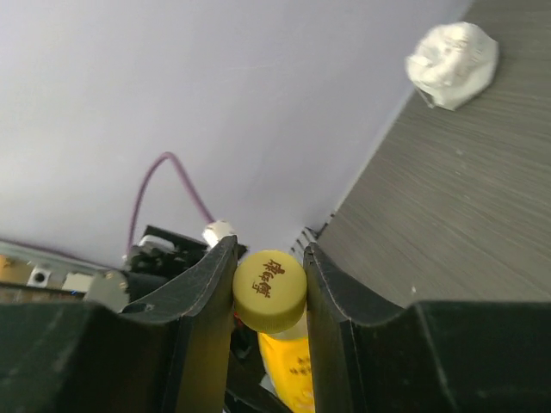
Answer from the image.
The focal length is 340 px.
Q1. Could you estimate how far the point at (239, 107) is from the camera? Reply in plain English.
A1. Around 764 mm.

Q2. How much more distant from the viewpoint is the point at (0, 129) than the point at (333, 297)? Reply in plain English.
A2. That's about 569 mm.

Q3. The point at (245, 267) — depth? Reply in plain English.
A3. Its depth is about 133 mm.

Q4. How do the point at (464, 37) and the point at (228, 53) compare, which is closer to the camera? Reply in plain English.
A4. The closer one is the point at (464, 37).

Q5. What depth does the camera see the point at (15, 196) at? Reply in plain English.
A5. Looks like 714 mm.

